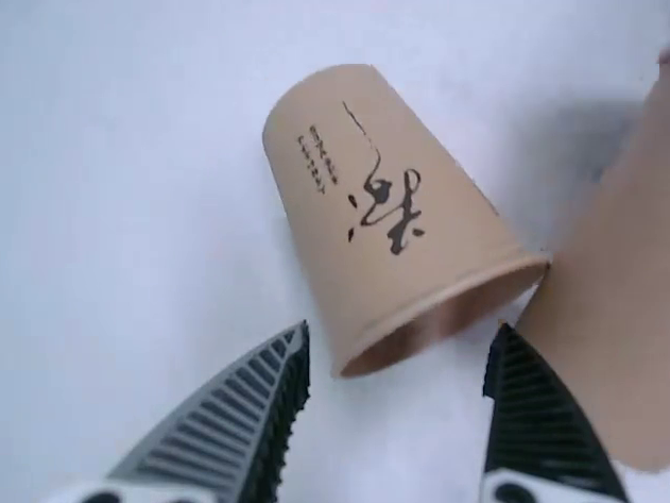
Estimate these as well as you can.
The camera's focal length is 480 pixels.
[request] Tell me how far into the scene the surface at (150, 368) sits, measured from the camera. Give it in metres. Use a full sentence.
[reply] The surface at (150, 368) lies at roughly 0.290m from the camera.
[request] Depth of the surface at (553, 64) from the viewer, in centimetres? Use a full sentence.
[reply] The distance between the lens and the surface at (553, 64) is 18.0cm.
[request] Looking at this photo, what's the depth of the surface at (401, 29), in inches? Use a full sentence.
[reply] In this image, the depth of the surface at (401, 29) is roughly 8.2in.
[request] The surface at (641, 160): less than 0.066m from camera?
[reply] no
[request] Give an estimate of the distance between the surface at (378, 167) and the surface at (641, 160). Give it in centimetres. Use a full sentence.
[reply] Going straight from the surface at (378, 167) to the surface at (641, 160) covers 6.0cm.
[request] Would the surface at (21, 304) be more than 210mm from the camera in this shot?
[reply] yes
